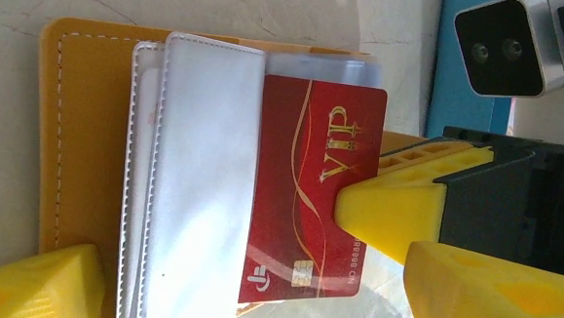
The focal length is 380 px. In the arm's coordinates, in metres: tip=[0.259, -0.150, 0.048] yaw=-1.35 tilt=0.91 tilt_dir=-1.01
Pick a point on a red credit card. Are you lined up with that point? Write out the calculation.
Red credit card: pixel (319, 127)
Spot straight below the gripper: (191, 237)
Gap right in the picture ≈ 0.055 m
Gap up in the picture ≈ 0.023 m
Picture right, in the arm's axes = (cos(yaw), sin(yaw)) = (cos(-1.35), sin(-1.35)) = (0.219, -0.976)
Picture up, in the arm's axes = (-sin(yaw), cos(yaw)) = (0.976, 0.219)
Move = gap right × picture right + gap up × picture up = 0.055 × (0.219, -0.976) + 0.023 × (0.976, 0.219) = (0.034, -0.049) m
Target = tip + move = (0.259, -0.150) + (0.034, -0.049) = (0.293, -0.199) m
Length of the move = √(0.034² + (-0.049)²) = 0.060 m
Lined up (within 0.02 m)? 0.060 ≥ 0.02, so no
